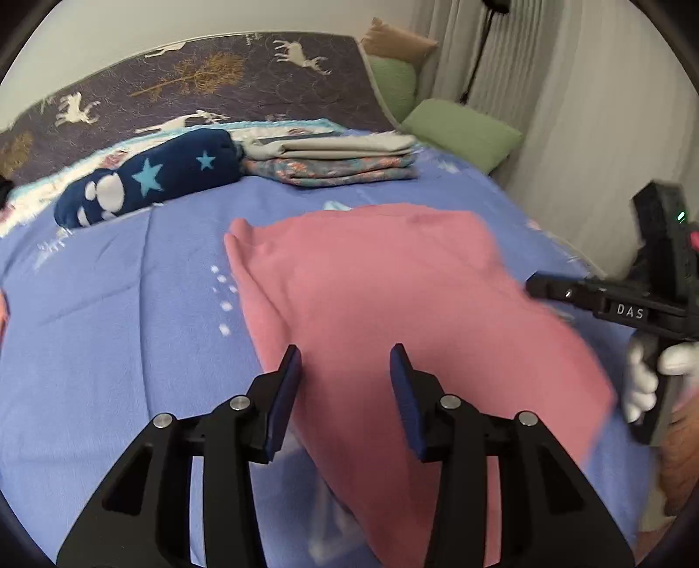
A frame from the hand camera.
### Give the range difference of the bedspread seen at (196, 83) relative to the rolled blanket seen at (153, 179). No need to be exact.
roughly 38 centimetres

### Give me the range from the camera to the cushions seen at (463, 131). No need to be exact.
roughly 92 centimetres

### Can you tell if the surface at (298, 180) is closer to the camera than the garment seen at (393, 297)? Answer yes or no.
no

### What's the range from the camera to the surface at (327, 205)? No need to be exact.
roughly 28 centimetres

### Tell me how far it is between the cushions seen at (463, 131) and the rolled blanket seen at (153, 179). No need to be exact.
roughly 111 centimetres

### How much more distant than the surface at (275, 423) is the surface at (402, 279)? No need to be exact.
roughly 11 centimetres

